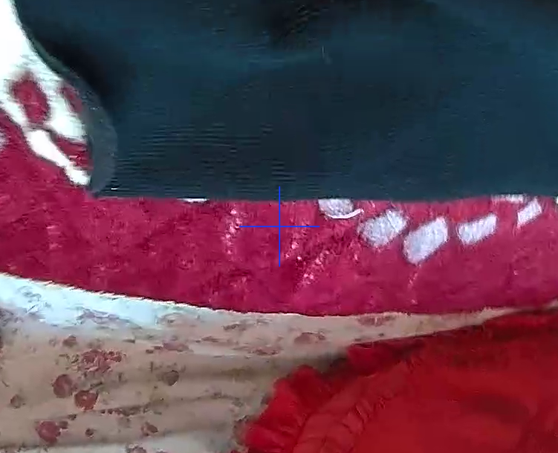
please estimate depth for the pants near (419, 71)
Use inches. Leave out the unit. 5.4
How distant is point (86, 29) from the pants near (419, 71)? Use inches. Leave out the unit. 4.2
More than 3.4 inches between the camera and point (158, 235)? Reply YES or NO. YES
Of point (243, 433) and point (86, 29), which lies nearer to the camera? point (86, 29)
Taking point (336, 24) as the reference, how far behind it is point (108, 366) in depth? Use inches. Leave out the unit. 11.3
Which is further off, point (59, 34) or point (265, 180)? point (265, 180)
